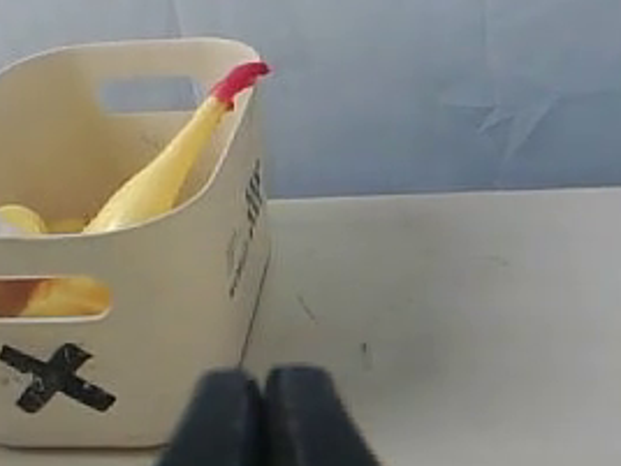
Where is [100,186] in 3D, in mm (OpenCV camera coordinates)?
(-147, -32, 795)

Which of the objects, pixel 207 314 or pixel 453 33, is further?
pixel 453 33

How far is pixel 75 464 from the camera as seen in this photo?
2.038 feet

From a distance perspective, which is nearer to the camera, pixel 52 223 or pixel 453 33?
pixel 52 223

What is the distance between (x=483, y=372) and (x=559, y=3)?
1.121 feet

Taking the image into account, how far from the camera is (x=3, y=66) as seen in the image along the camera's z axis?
99.9cm

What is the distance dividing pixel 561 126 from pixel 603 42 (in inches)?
3.05

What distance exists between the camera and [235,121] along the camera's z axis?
632mm

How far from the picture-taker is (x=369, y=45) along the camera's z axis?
2.974 ft

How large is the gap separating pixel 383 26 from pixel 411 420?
0.380 meters

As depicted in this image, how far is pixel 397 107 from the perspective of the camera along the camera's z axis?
93.3 cm

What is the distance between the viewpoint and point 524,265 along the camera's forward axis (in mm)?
734

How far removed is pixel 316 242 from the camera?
786 mm

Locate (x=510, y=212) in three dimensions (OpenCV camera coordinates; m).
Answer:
(0.137, -0.015, 0.790)

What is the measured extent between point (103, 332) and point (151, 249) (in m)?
0.055

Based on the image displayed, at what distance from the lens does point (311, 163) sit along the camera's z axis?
978 mm

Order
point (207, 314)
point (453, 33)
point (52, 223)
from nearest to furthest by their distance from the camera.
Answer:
point (207, 314), point (52, 223), point (453, 33)

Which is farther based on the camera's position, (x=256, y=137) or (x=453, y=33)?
(x=453, y=33)

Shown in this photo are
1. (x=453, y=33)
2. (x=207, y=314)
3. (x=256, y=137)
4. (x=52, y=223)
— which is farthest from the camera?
(x=453, y=33)

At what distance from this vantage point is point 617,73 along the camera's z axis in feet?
2.898

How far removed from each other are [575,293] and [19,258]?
337mm

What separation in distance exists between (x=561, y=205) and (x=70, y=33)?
1.453ft

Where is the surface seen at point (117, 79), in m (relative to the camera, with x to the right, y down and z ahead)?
(-0.132, -0.105, 0.770)
